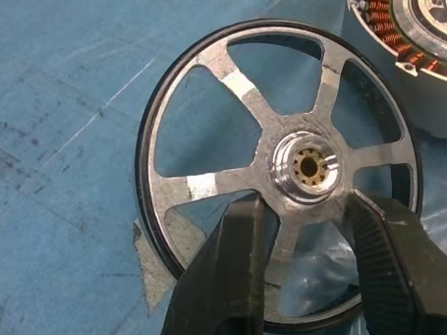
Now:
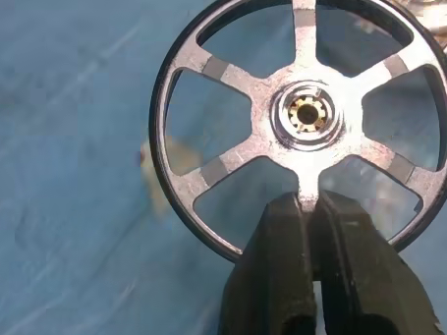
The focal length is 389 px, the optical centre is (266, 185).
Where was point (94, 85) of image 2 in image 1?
[93, 132]
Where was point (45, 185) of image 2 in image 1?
[31, 255]
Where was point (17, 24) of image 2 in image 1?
[19, 61]
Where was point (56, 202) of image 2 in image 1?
[41, 278]
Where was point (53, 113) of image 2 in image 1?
[47, 166]
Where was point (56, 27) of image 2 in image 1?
[59, 62]
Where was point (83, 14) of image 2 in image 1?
[87, 46]
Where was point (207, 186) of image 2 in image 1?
moved
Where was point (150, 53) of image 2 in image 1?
hidden
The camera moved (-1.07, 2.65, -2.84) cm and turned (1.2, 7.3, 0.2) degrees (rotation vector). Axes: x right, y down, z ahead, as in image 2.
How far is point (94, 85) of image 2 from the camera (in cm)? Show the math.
In image 1: (93, 132)
Lens distortion: small
With the camera's turn undone = (93, 132) rotated by (-1.2, -7.3, -0.2) degrees = (30, 138)
Parallax in x = 30 - 94 = -64 px
Pixels from centre = 30 - 266 = -236 px
Depth = (focal length * move right - pixels from centre * move ahead) / parallax = (389 * (-1.07) - (-236) * (-2.84)) / (-64) = (-416.23 - 670.24) / (-64) = -1086.47 / (-64) = 17.0 cm
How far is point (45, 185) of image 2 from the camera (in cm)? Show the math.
In image 1: (31, 255)
Lens distortion: small
With the camera's turn undone = (31, 255) rotated by (-1.2, -7.3, -0.2) degrees = (-44, 271)
Parallax in x = -44 - 45 = -89 px
Pixels from centre = -44 - 266 = -310 px
Depth = (focal length * move right - pixels from centre * move ahead) / parallax = (389 * (-1.07) - (-310) * (-2.84)) / (-89) = (-416.23 - 880.4) / (-89) = -1296.63 / (-89) = 14.6 cm
